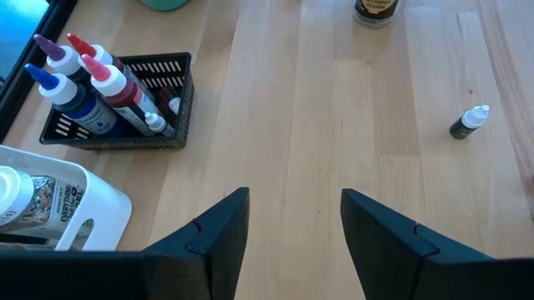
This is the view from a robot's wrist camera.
Using camera axes x right, y down, z forward, what displacement in centimetres would take the gripper's fingertips to the jar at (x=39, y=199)?
(-19.1, 1.8, 10.0)
If the gripper had to move its fingertip point to the white lid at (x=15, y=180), what x, y, z displacement in centimetres along the camera axes (x right, y down, z forward) would that be?
(-19.6, 0.1, 8.6)
